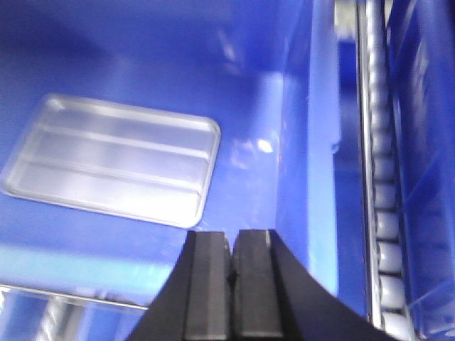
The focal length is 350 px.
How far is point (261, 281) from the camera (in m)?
0.089
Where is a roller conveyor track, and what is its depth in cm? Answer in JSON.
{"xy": [380, 213], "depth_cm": 42.2}
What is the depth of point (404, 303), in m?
0.371
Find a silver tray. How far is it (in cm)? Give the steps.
Location: (114, 167)
Endpoints: (19, 140), (211, 176)
Span in pixels = sqrt((211 - 19)^2 + (176 - 140)^2) = 195 px
Physical span: about 26.3 cm
Distance = focal length * physical span / span in pixels = 350 * 26.3 / 195 = 47.2 cm
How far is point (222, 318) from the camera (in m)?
0.076
